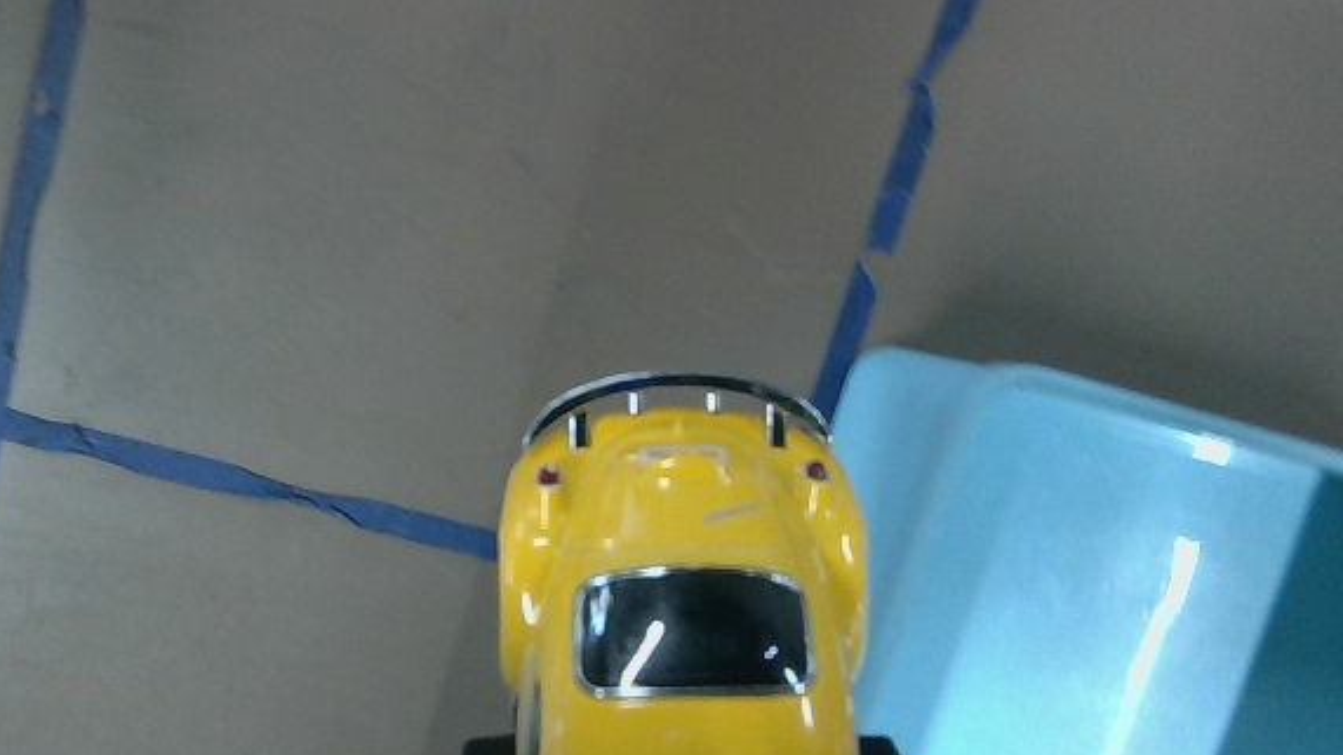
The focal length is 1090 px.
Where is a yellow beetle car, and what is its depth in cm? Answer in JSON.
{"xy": [687, 542], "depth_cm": 12.7}
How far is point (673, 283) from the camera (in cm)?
32.2
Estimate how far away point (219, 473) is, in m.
0.326
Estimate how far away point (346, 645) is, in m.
0.339
